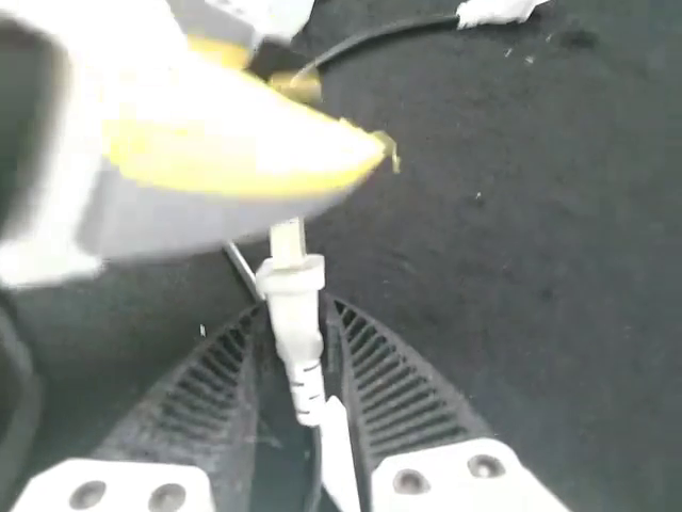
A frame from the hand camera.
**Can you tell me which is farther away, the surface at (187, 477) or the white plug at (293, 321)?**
The white plug at (293, 321)

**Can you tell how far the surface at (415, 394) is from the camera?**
Roughly 0.094 m

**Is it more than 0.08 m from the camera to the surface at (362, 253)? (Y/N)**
Y

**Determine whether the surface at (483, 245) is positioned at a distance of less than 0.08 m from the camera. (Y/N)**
N

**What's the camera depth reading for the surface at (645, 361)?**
Roughly 0.193 m

